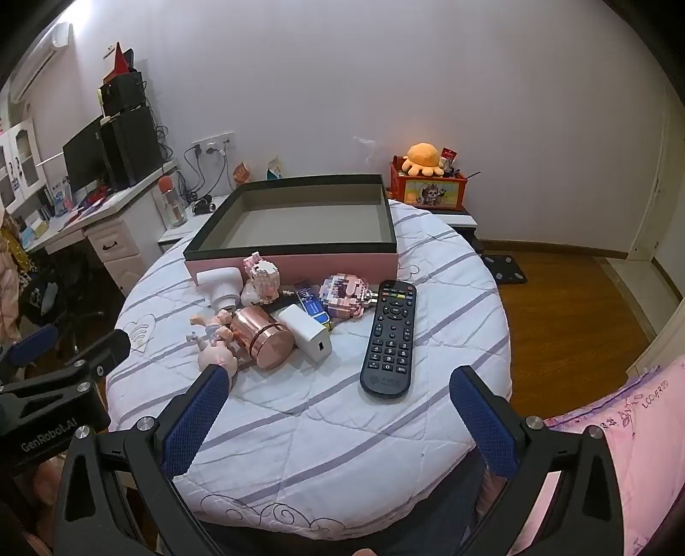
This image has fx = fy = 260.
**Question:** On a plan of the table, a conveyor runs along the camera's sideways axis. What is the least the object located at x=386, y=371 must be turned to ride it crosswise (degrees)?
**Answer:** ~16 deg.

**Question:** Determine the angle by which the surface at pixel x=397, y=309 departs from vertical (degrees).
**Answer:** ~87 deg.

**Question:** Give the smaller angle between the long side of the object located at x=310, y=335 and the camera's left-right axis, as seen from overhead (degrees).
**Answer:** ~43 deg.

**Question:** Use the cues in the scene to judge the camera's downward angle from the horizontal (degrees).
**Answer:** ~42 deg.

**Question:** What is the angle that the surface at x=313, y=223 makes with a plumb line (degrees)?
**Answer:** ~89 deg.

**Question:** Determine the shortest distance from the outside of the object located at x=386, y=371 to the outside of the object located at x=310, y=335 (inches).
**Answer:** ~1.4 in.

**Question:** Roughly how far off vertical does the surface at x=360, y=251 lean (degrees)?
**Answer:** ~11 deg.

